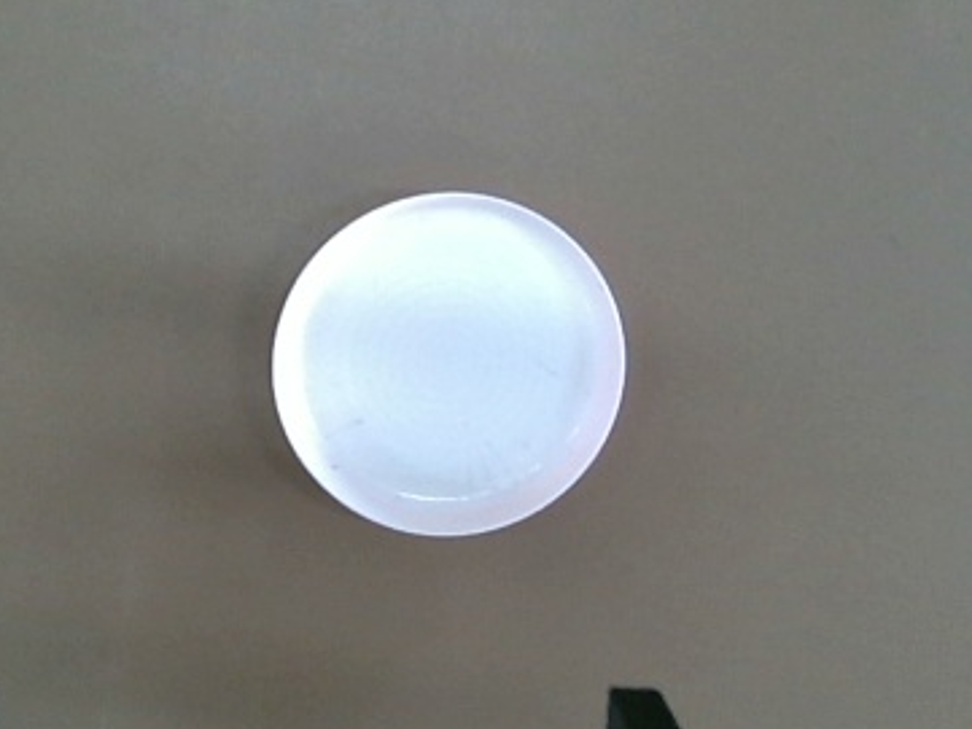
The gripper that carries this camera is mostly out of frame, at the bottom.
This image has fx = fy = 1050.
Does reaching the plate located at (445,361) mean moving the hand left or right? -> right
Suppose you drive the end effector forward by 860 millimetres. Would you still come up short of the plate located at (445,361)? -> no
